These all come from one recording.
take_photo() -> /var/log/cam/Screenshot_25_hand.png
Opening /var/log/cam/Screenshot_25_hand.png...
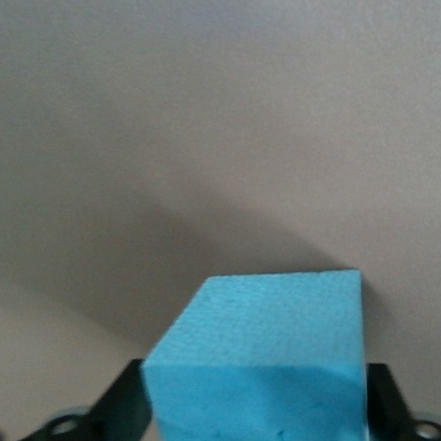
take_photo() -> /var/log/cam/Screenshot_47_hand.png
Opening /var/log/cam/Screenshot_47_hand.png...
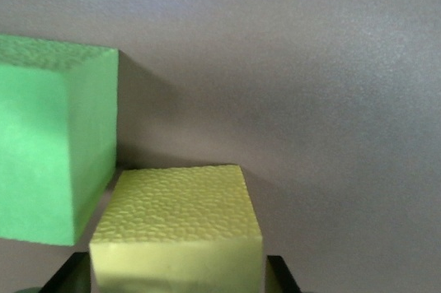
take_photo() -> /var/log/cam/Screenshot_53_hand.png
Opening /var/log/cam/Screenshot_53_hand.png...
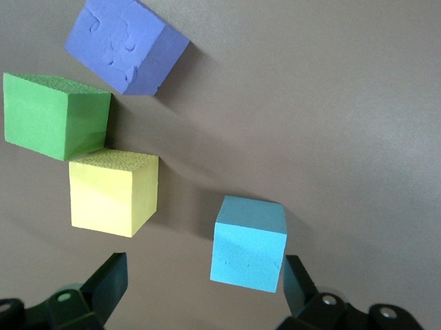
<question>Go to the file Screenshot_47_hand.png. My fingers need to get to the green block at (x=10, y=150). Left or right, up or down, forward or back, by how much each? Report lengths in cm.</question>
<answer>5 cm left / 7 cm up / 6 cm back</answer>
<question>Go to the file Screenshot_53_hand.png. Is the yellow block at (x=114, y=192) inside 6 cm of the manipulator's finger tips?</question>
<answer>No</answer>
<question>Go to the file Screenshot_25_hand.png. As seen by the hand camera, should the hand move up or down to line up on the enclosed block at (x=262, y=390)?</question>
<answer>Up</answer>
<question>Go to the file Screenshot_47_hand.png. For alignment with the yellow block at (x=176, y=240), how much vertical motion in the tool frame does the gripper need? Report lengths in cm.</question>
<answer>4 cm up</answer>
